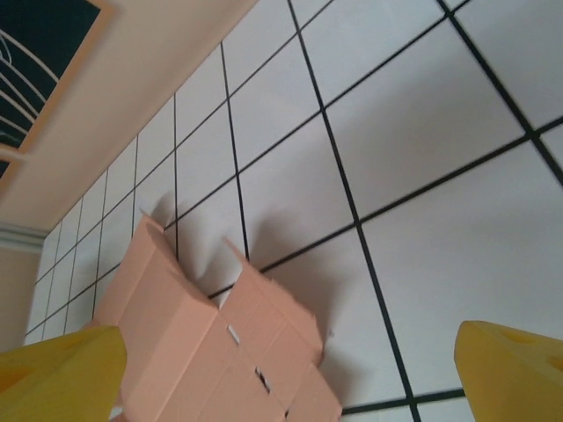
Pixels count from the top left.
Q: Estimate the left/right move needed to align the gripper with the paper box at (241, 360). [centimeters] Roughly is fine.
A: Left 3 cm
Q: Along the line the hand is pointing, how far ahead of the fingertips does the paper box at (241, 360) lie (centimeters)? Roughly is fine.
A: Roughly 11 cm
